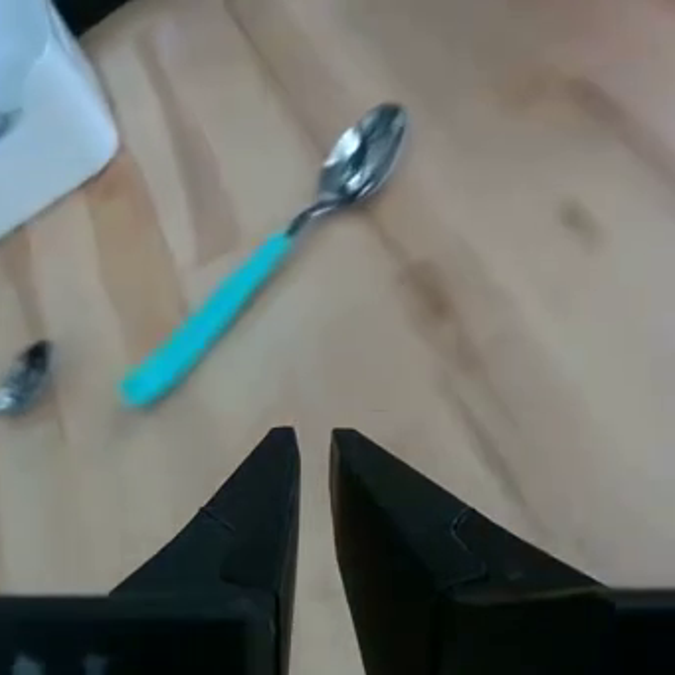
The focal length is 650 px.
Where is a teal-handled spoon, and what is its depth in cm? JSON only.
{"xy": [367, 151], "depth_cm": 31.4}
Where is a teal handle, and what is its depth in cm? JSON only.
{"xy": [155, 377], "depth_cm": 30.6}
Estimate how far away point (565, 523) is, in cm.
22.1
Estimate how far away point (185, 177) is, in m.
0.378
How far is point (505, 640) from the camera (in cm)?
4.9
